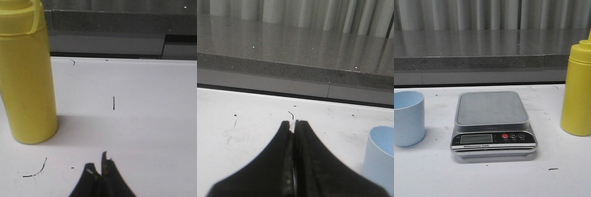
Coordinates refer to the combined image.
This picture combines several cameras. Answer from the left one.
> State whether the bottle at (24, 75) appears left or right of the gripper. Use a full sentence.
To bring the tool in line with the bottle at (24, 75), nudge it left.
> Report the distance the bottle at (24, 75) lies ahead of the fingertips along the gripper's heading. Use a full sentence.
Along where the gripper points, the separation between its tips and the bottle at (24, 75) is 15.7 cm.
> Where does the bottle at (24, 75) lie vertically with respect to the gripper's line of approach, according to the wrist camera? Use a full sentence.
In the eye-in-hand camera, the up/down gap between the gripper's aim and the bottle at (24, 75) is 1.8 cm up.
